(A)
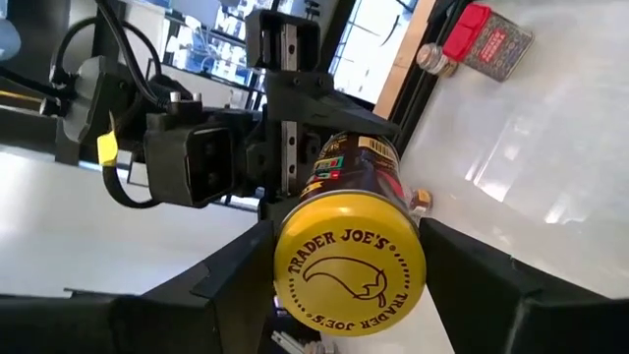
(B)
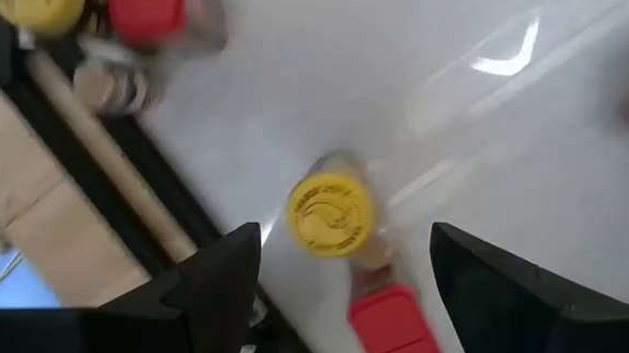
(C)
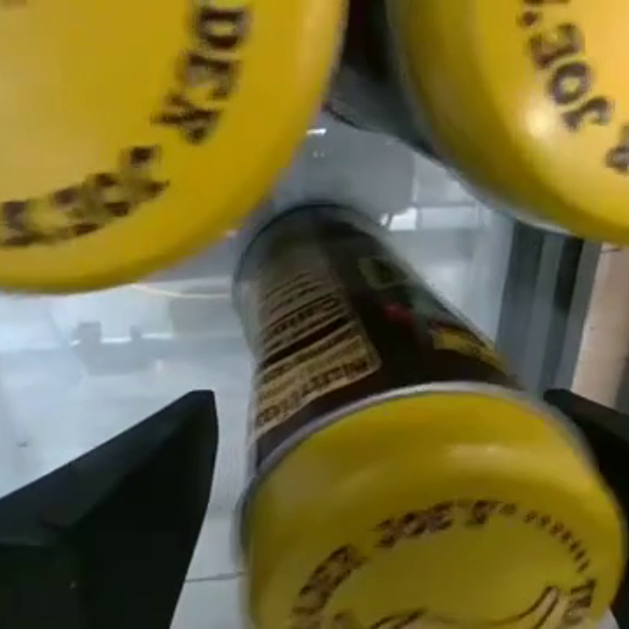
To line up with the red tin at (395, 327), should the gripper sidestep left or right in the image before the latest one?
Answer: right
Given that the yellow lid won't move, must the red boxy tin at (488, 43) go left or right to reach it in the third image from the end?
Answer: left
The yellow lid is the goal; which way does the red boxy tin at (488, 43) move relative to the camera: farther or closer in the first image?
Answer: closer
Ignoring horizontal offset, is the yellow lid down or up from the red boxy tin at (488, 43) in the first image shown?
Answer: down
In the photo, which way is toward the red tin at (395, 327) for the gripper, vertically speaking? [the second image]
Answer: down
